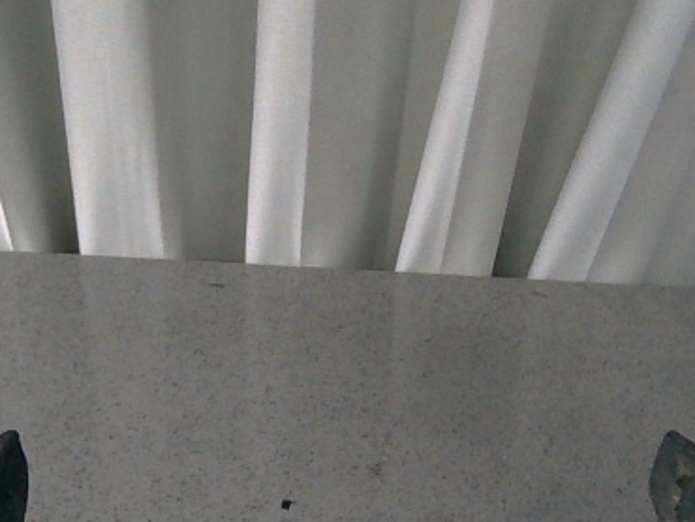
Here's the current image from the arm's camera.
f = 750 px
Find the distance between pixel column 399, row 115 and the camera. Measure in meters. 0.648
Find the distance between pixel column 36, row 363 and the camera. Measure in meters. 0.517
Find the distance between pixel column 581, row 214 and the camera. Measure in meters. 0.654
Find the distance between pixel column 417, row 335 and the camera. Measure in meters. 0.595
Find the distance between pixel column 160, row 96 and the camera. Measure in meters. 0.589
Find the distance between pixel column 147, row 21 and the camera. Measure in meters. 0.554
